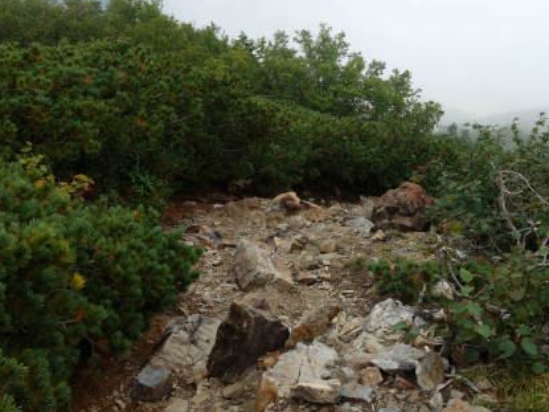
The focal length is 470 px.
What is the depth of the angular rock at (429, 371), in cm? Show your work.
Edges: (429, 351), (429, 392)
Real size ≈ 27.1 cm
Apparent size = 392 − 351 = 41 px
Distance = focal length × real size ÷ apparent size = 470 × 27.1 ÷ 41 = 310.7 cm
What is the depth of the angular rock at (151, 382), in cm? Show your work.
Edges: (132, 384), (171, 384)
Real size ≈ 28.2 cm
Apparent size = 171 − 132 = 39 px
Distance = focal length × real size ÷ apparent size = 470 × 28.2 ÷ 39 = 339.8 cm
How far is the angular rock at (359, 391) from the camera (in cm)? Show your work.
Edges: (341, 390), (374, 395)
Real size ≈ 21.8 cm
Apparent size = √((374 − 341)² + (395 − 390)²) = 33 px
Distance = focal length × real size ÷ apparent size = 470 × 21.8 ÷ 33 = 310.5 cm
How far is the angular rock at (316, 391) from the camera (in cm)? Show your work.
Edges: (291, 393), (341, 390)
Real size ≈ 32.4 cm
Apparent size = √((341 − 291)² + (393 − 390)²) = 50 px
Distance = focal length × real size ÷ apparent size = 470 × 32.4 ÷ 50 = 304.6 cm
